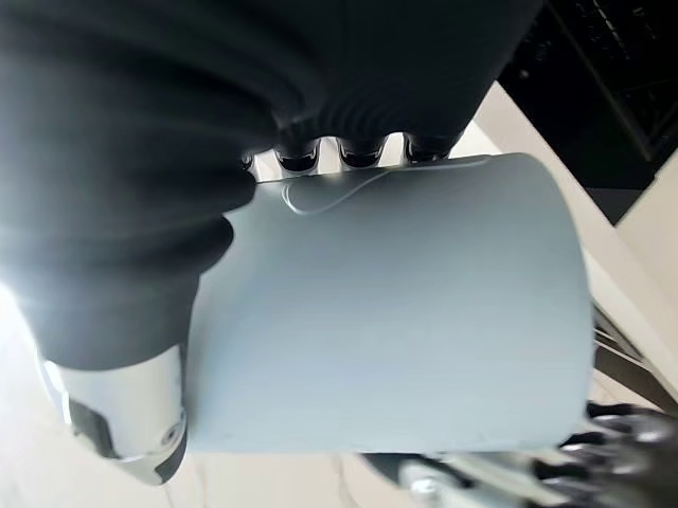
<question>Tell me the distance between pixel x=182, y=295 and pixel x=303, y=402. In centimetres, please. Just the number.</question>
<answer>4.7</answer>
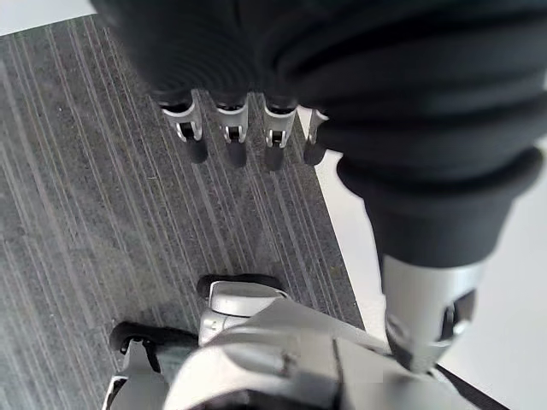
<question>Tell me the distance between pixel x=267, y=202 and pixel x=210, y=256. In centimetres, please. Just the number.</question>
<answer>17.6</answer>
